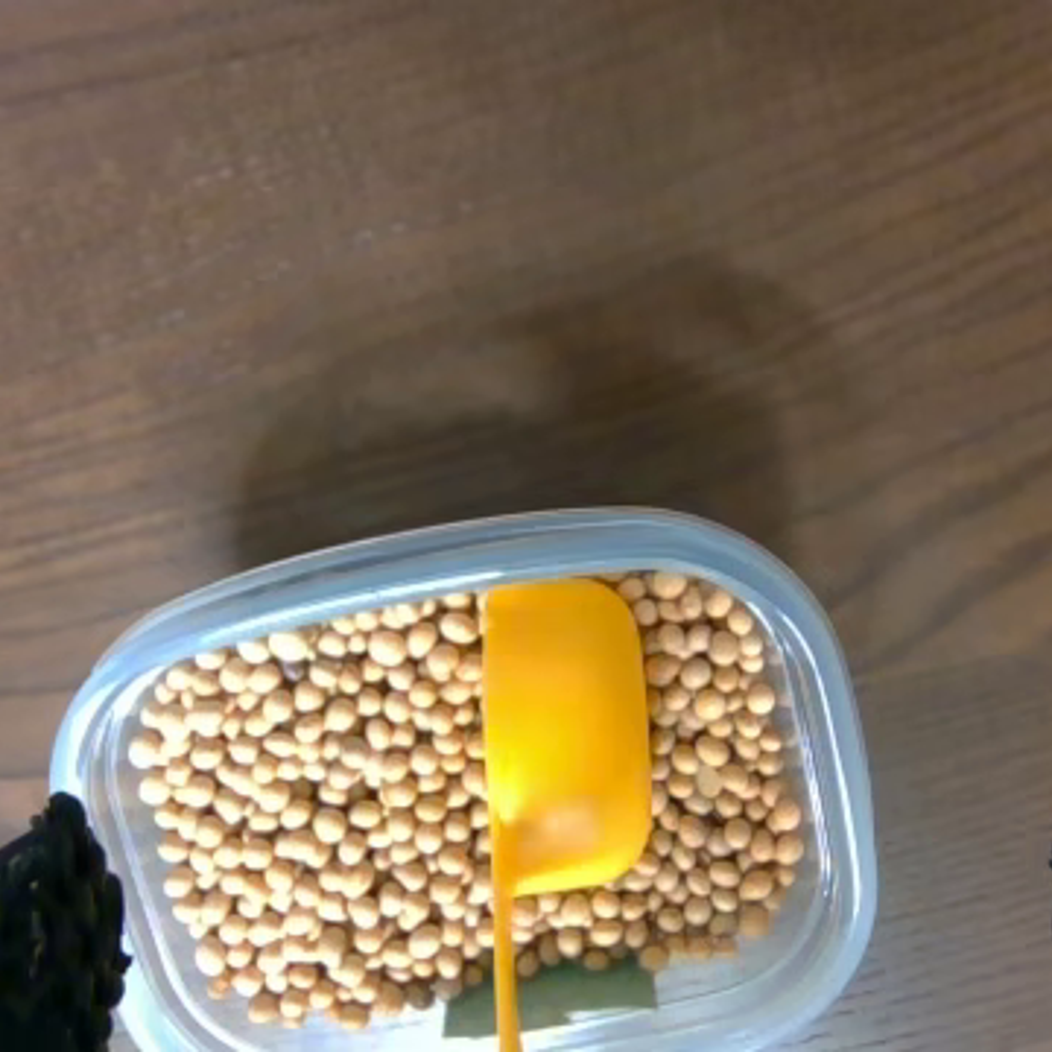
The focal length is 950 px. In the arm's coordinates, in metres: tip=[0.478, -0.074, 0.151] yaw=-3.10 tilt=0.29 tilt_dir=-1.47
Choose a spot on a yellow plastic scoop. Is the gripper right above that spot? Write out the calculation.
Yellow plastic scoop: pixel (562, 685)
Spot straight below the gripper: (560, 635)
Offset right in the picture ≈ 0.001 m
Offset up in the picture ≈ -0.009 m
Picture right, in the arm's axes = (cos(yaw), sin(yaw)) = (cos(-3.10), sin(-3.10)) = (-0.999, -0.042)
Picture up, in the arm's axes = (-sin(yaw), cos(yaw)) = (0.042, -0.999)
Move = offset right * picture right + offset up * picture up = 0.001 * (-0.999, -0.042) + (-0.009) * (0.042, -0.999) = (-0.001, 0.009) m
New position = tip + move = (0.478, -0.074) + (-0.001, 0.009) = (0.477, -0.065) m
Length of the move = sqrt((-0.001)^2 + 0.009^2) = 0.009 m
Lined up (within 0.02 m)? 0.009 < 0.02, so yes
